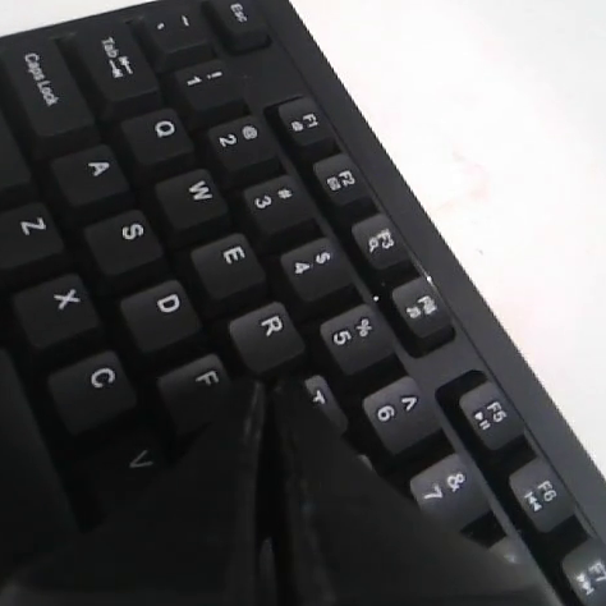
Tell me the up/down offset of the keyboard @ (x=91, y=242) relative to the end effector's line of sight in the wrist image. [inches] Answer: Up by 1.3 inches
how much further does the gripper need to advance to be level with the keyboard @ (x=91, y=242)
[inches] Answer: 1.4 inches
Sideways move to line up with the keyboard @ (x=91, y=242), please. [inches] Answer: Left by 1.5 inches
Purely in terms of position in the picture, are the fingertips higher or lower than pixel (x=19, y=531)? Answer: Higher
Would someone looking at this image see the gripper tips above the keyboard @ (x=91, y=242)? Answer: No
